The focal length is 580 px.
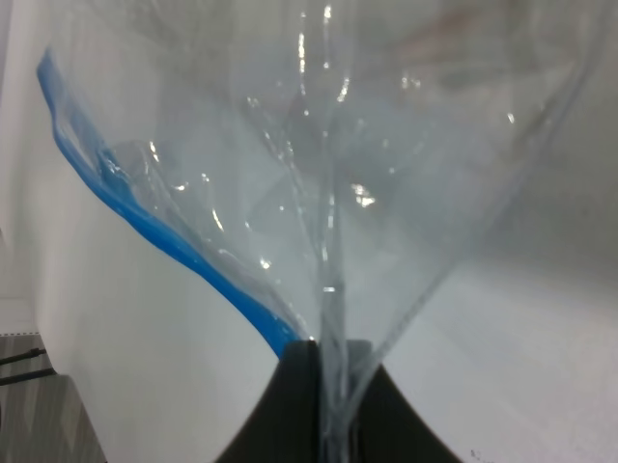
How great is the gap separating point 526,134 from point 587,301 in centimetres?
4.8

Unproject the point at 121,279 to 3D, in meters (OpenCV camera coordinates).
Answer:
(-0.123, 0.029, 0.388)

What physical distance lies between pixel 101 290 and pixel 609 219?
360 mm

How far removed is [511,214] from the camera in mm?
152

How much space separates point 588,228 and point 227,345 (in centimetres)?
17.7

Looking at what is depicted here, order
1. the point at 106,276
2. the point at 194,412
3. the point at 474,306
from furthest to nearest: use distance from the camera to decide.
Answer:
the point at 106,276
the point at 194,412
the point at 474,306

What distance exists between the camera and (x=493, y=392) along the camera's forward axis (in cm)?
15.3

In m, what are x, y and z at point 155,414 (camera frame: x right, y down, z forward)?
(-0.085, 0.101, 0.331)

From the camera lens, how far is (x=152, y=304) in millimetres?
344

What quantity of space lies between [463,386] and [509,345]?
0.02 meters

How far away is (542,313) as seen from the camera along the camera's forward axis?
14.3cm

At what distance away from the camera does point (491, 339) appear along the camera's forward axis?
15.4 centimetres

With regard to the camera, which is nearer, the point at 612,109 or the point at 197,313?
the point at 612,109

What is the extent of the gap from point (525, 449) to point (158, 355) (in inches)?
9.19

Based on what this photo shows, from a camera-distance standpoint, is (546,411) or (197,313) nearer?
(546,411)

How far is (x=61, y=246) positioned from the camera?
19.94 inches

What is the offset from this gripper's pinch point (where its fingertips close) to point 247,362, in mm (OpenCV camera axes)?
(-31, 25, 135)

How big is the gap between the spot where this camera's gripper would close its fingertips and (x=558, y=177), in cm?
7.4

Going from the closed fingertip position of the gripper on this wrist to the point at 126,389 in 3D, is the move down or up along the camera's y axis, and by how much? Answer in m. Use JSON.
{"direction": "down", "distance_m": 0.066}

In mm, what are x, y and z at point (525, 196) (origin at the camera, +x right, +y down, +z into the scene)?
(55, -10, 148)

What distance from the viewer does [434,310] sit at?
0.566 ft

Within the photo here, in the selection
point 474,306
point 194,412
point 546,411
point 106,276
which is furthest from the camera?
point 106,276

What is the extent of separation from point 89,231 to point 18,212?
0.25 meters

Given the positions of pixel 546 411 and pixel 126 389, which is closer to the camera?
pixel 546 411

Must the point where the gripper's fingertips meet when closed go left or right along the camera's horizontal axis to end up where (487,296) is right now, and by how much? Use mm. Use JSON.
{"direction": "right", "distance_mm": 43}

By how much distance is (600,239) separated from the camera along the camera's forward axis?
13.3 centimetres

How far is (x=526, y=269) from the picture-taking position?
5.79 inches
